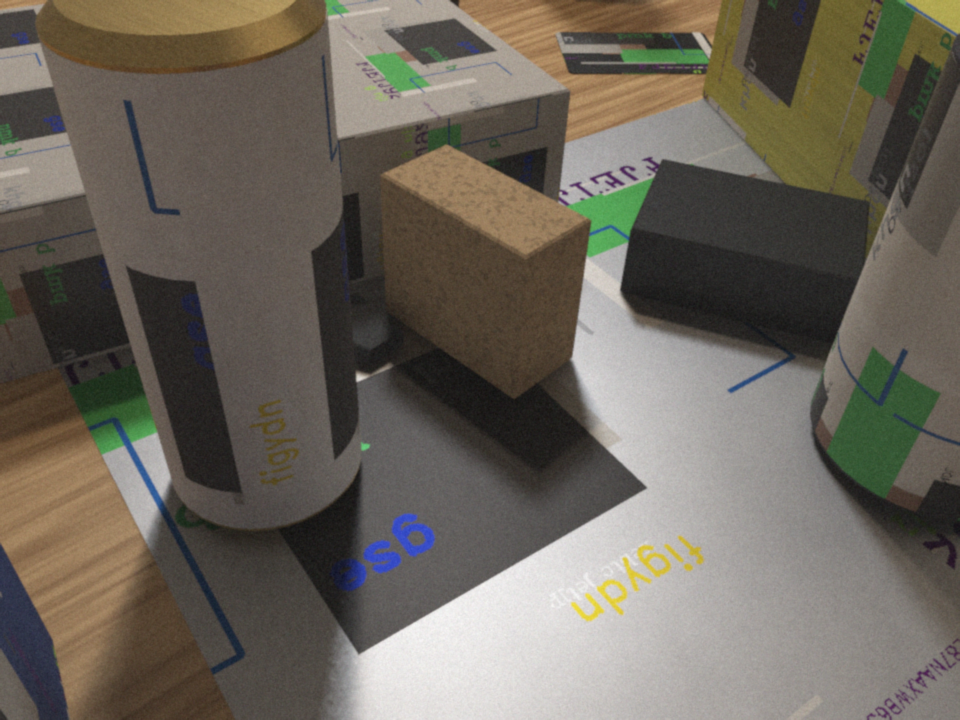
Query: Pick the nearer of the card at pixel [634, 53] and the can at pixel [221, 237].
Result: The can is closer to the camera.
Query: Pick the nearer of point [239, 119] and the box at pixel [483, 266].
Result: Point [239, 119] is closer to the camera.
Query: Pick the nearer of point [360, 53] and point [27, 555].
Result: Point [27, 555] is closer to the camera.
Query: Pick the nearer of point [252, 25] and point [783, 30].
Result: Point [252, 25] is closer to the camera.
